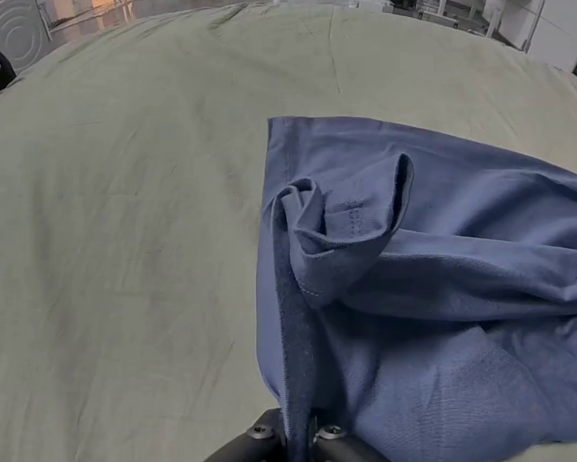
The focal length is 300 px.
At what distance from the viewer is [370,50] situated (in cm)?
46.0

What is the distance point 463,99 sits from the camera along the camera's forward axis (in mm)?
367

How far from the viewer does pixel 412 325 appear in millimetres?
149

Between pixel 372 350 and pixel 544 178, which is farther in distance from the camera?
pixel 544 178

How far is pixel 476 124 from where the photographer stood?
0.323m

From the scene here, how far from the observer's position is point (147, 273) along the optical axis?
187mm

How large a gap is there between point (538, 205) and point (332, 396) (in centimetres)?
22.1

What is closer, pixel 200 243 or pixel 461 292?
pixel 461 292

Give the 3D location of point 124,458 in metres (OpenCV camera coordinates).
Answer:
(-0.090, 0.117, 0.116)

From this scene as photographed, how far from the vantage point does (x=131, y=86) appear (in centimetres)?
37.9

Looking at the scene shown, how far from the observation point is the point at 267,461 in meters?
0.069

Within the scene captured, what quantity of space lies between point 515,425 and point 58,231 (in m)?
0.347

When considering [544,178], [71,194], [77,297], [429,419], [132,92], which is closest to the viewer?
[429,419]

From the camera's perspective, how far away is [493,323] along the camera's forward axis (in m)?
0.145

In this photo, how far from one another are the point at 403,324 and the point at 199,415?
120 mm

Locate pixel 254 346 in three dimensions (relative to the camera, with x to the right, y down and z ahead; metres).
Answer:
(-0.019, 0.063, 0.159)

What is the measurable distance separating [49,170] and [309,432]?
0.356m

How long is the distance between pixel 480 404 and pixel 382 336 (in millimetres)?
64

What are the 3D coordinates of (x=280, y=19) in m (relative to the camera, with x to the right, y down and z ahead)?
(-0.019, -0.473, 0.583)

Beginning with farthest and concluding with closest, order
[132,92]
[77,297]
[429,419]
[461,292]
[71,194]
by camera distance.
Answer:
[132,92] > [71,194] > [77,297] > [461,292] > [429,419]

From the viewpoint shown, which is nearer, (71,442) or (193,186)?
(71,442)

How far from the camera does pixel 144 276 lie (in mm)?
186
